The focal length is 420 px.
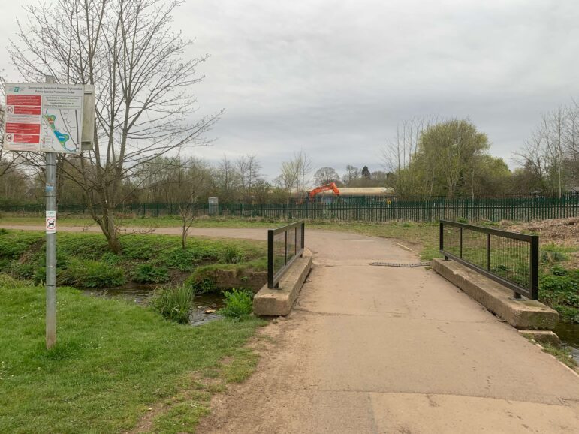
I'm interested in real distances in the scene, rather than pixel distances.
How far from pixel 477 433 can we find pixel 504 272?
14.4ft

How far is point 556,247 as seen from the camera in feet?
39.1

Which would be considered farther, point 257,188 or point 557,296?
point 257,188

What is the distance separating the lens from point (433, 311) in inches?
258

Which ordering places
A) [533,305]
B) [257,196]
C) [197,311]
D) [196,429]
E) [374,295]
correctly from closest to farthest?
1. [196,429]
2. [533,305]
3. [374,295]
4. [197,311]
5. [257,196]

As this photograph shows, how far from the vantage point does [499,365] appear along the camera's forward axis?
14.3 feet

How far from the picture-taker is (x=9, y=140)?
422cm

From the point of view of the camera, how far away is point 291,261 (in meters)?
8.61

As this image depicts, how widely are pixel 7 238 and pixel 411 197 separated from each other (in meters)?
26.0

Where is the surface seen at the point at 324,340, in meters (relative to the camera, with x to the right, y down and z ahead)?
(0.42, 1.51, 5.16)

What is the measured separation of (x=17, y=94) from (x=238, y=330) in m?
3.65

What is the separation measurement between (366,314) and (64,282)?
422 inches

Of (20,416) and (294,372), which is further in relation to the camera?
(294,372)

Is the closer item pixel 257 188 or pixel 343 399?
pixel 343 399

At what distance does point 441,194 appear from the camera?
3884cm

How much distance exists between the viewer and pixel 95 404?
3.34 m

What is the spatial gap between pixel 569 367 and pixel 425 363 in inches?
62.8

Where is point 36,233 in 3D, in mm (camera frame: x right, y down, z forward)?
(-11648, 743, 19406)

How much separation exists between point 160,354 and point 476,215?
2438 cm

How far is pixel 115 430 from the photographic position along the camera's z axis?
2.92 meters

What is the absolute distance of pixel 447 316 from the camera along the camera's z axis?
20.7ft

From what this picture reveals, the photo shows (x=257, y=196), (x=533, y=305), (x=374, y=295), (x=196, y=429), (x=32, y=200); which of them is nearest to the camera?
(x=196, y=429)

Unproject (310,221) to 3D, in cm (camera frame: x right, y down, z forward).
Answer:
(142, 28, 2845)
